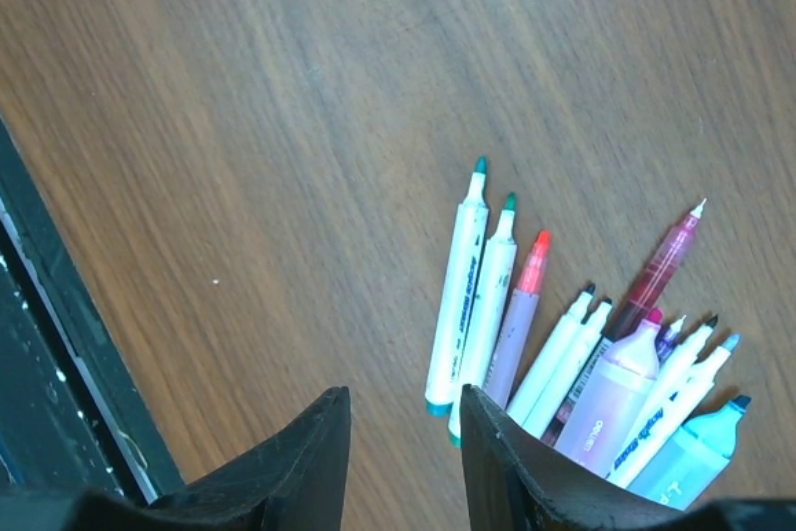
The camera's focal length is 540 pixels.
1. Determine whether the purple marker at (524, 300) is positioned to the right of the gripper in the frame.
Yes
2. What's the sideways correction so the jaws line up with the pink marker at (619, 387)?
Right: 3.3 inches
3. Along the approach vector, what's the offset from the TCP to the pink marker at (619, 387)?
1.4 inches
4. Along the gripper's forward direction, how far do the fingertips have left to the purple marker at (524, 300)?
2.8 inches
